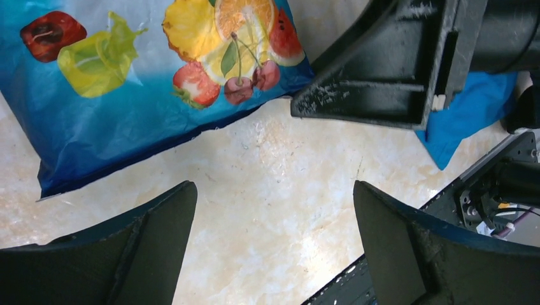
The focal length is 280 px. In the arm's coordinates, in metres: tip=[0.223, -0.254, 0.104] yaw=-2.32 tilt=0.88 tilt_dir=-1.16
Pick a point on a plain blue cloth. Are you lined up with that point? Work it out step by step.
Plain blue cloth: at (483, 104)
Spot straight below the gripper: (227, 167)
Error right in the picture ≈ 0.317 m
Error up in the picture ≈ 0.063 m
Picture right, in the arm's axes = (cos(yaw), sin(yaw)) = (cos(-2.32), sin(-2.32)) = (-0.681, -0.732)
Picture up, in the arm's axes = (-sin(yaw), cos(yaw)) = (0.732, -0.681)
Move = error right · picture right + error up · picture up = 0.317 · (-0.681, -0.732) + 0.063 · (0.732, -0.681) = (-0.170, -0.275) m
New position = tip + move = (0.223, -0.254) + (-0.170, -0.275) = (0.053, -0.529) m
Length of the move = √((-0.170)² + (-0.275)²) = 0.323 m
Lined up (within 0.02 m)? 0.323 ≥ 0.02, so no
